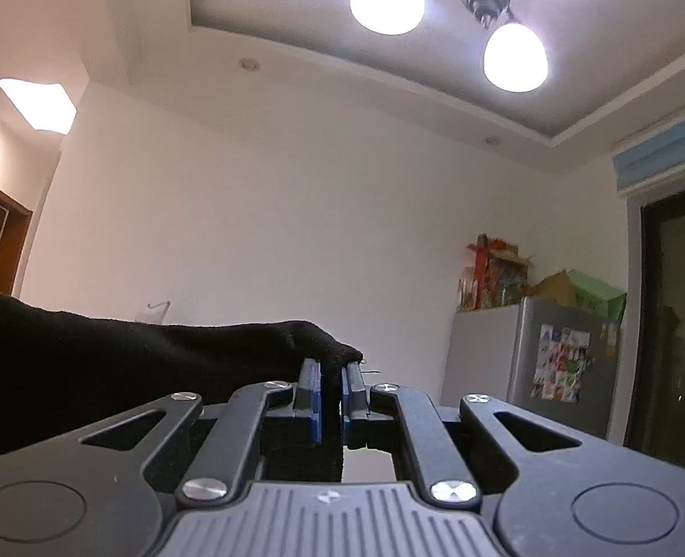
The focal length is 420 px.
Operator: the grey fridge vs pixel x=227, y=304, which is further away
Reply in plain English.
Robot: Farther: pixel x=227, y=304
